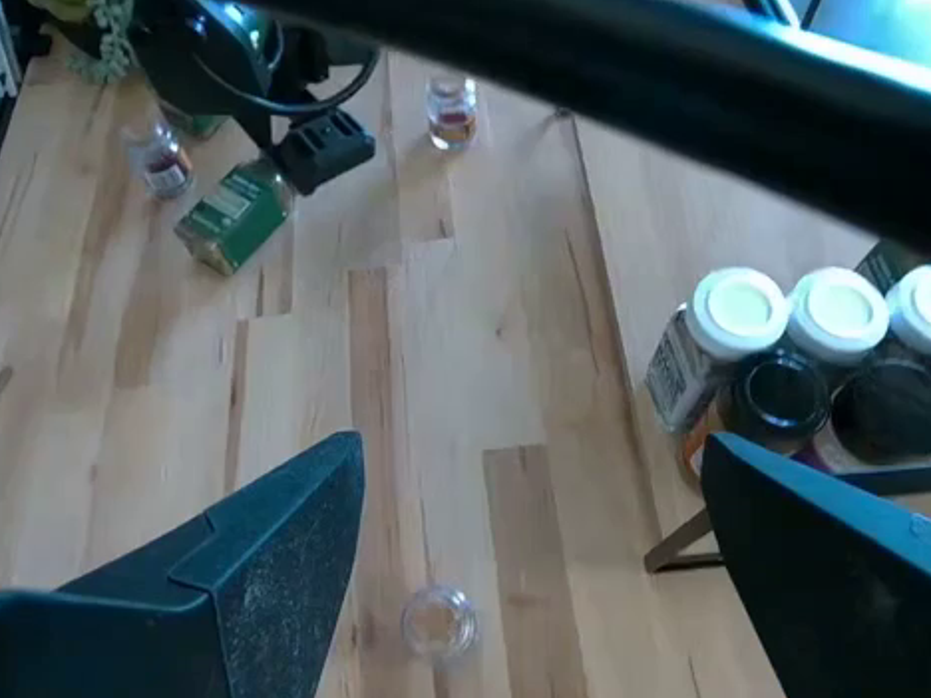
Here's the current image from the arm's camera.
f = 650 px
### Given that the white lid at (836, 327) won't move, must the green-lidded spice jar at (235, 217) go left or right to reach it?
right

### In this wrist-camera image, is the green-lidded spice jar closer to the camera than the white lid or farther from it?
farther

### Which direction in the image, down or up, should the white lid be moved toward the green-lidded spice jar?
up

